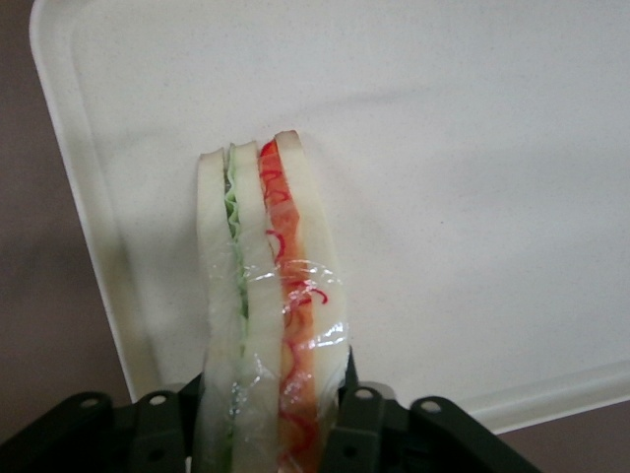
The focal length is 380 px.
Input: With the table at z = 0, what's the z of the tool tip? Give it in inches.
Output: 1.7 inches
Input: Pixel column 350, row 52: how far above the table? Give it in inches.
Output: 0.0 inches
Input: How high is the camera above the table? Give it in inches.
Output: 7.7 inches
